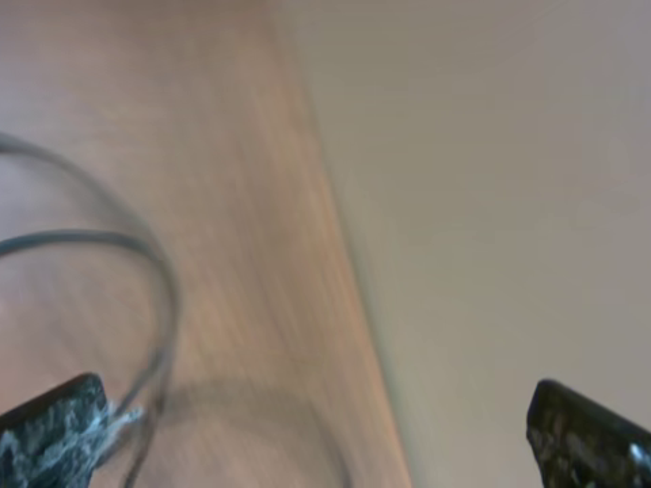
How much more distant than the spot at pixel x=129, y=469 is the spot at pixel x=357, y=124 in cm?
10.5 cm.
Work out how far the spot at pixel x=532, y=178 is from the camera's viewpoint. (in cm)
31.5 cm.
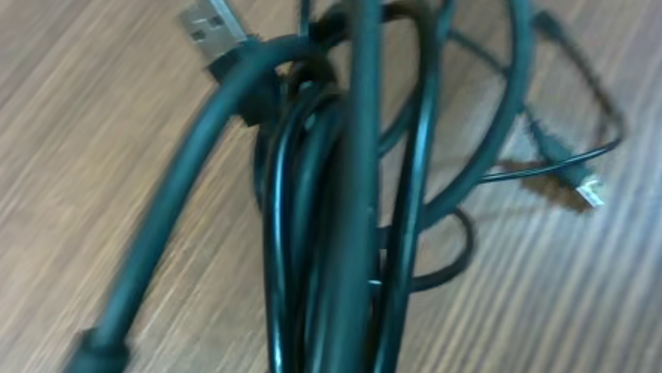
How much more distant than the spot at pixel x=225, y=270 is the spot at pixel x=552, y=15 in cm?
4.1 cm.
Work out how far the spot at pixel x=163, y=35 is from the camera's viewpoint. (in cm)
29.6 cm.
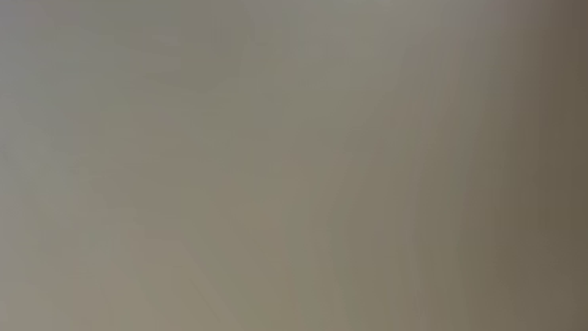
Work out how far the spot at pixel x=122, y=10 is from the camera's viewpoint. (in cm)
44.8 cm.
